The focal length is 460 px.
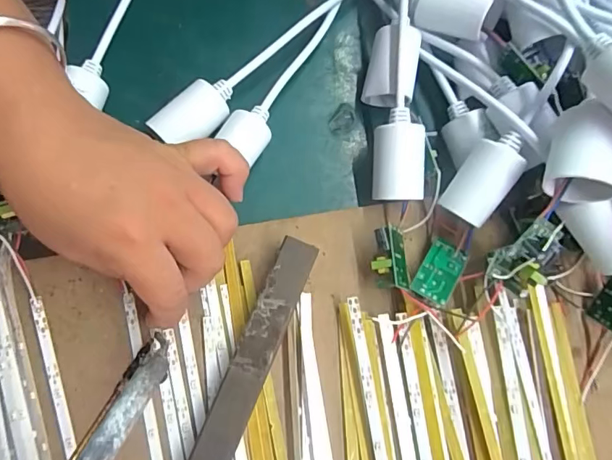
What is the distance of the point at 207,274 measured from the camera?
0.227 metres

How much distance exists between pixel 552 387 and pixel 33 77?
0.297 meters

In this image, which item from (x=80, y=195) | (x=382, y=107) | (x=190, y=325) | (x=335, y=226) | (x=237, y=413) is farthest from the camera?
(x=382, y=107)

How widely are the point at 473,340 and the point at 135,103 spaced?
0.235m

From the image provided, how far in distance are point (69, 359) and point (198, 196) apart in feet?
0.381

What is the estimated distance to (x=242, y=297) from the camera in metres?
0.255

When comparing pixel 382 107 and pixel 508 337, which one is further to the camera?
pixel 382 107

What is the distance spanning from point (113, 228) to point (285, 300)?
0.097m

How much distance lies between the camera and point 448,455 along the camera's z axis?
0.245m

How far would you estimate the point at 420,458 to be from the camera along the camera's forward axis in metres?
0.245

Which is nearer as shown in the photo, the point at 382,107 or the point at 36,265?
the point at 36,265

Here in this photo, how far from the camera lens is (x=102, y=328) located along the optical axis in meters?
0.239

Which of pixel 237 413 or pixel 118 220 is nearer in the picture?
pixel 118 220

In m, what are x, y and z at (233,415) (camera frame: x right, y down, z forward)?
(-0.037, 0.093, 0.225)

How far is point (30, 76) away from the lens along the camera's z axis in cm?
19.0

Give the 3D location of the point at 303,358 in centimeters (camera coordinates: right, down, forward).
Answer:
(-0.2, 7.1, 25.4)

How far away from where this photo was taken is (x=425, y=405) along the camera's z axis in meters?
0.250

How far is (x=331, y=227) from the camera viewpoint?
275 millimetres

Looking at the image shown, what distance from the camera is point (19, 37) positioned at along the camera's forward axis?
192 millimetres

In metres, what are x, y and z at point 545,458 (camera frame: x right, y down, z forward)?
(0.118, 0.115, 0.245)

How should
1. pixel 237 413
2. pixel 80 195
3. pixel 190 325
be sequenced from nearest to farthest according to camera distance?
1. pixel 80 195
2. pixel 237 413
3. pixel 190 325

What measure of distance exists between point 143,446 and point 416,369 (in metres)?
0.150

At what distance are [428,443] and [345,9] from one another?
27.1 cm
